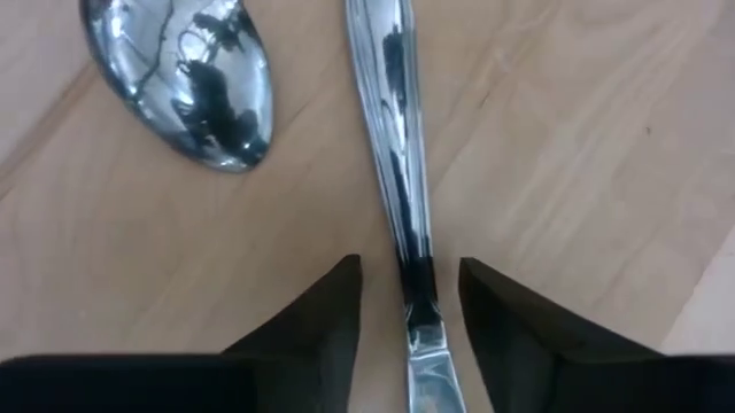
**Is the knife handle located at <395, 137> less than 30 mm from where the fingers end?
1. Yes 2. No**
2.

